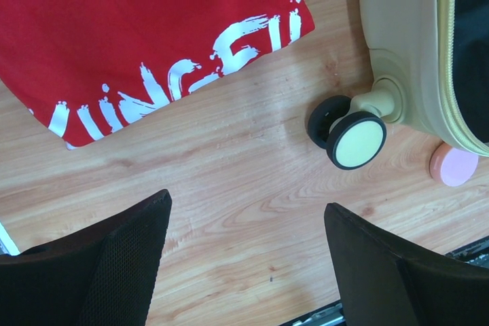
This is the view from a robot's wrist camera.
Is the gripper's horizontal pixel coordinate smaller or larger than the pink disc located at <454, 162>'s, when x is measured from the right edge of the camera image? larger
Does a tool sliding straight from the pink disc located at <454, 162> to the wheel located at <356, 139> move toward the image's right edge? no
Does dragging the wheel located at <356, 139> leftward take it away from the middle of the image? no
